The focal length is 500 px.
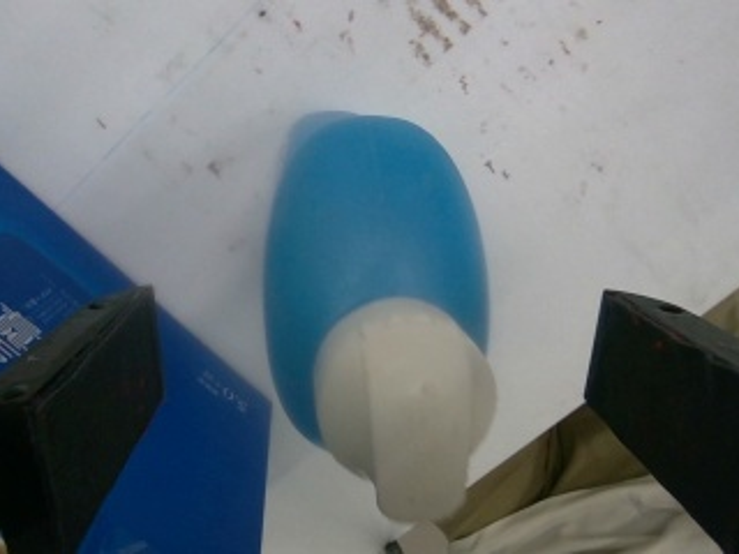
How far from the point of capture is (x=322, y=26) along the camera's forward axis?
240 mm

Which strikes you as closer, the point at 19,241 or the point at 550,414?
the point at 19,241

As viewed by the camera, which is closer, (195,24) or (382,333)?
(382,333)

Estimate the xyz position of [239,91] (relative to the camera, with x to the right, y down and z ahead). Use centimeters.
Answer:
(-6.4, -9.1, 24.2)

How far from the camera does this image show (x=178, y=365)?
0.781ft

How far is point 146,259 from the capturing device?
0.26m

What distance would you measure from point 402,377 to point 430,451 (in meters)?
0.01

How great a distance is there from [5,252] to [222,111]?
4.60 inches

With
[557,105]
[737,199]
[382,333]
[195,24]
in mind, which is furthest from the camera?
[737,199]

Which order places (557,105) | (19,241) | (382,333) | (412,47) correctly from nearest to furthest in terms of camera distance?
(382,333)
(19,241)
(412,47)
(557,105)

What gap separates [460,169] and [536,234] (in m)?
0.06

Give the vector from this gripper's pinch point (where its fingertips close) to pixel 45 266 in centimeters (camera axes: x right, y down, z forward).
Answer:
(-13.8, -1.2, 8.8)

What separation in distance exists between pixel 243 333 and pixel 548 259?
0.18 metres

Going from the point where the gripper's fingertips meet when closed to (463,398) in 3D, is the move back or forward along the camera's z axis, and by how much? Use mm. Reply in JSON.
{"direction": "back", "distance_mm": 31}

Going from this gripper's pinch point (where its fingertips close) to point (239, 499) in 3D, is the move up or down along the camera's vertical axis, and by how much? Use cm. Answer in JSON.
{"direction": "down", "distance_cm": 8.4}

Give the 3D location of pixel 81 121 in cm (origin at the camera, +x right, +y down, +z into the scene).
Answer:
(-14.1, -7.7, 23.3)

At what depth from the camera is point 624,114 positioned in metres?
0.28

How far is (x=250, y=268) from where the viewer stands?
0.885 ft

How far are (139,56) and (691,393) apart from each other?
25.0 centimetres

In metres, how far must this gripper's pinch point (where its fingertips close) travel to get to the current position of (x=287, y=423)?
0.21

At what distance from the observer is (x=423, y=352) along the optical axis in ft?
0.28

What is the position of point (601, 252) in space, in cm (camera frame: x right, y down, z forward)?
(13.3, -1.4, 30.3)

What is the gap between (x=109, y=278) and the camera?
0.24 meters

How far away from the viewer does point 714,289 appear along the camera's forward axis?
1.057 feet

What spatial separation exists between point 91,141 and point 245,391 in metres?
0.15

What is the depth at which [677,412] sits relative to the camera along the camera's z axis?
0.08 metres

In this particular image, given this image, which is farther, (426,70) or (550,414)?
(550,414)
